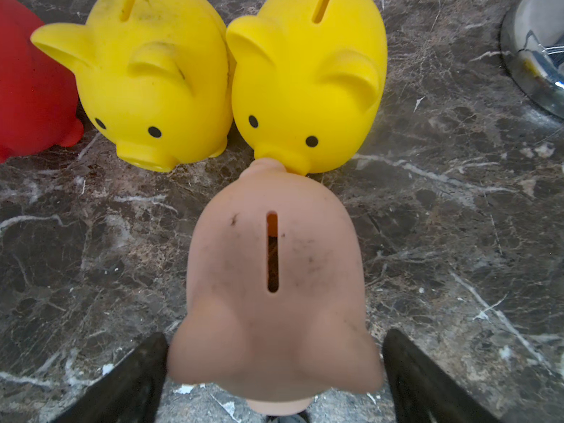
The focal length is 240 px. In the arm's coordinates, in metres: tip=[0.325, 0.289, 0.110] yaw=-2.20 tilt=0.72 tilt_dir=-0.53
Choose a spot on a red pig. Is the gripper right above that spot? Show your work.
Red pig: at (4, 92)
Spot straight below the gripper: (288, 308)
Offset right in the picture ≈ -0.188 m
Offset up in the picture ≈ 0.132 m
Picture right, in the arm's axes = (cos(yaw), sin(yaw)) = (cos(-2.20), sin(-2.20)) = (-0.589, -0.808)
Picture up, in the arm's axes = (-sin(yaw), cos(yaw)) = (0.808, -0.589)
Move = offset right × picture right + offset up × picture up = -0.188 × (-0.589, -0.808) + 0.132 × (0.808, -0.589) = (0.217, 0.074) m
Goal = tip + move = (0.325, 0.289) + (0.217, 0.074) = (0.542, 0.363) m
Length of the move = √(0.217² + 0.074²) = 0.229 m
Lined up (within 0.02 m)? 0.229 ≥ 0.02, so no
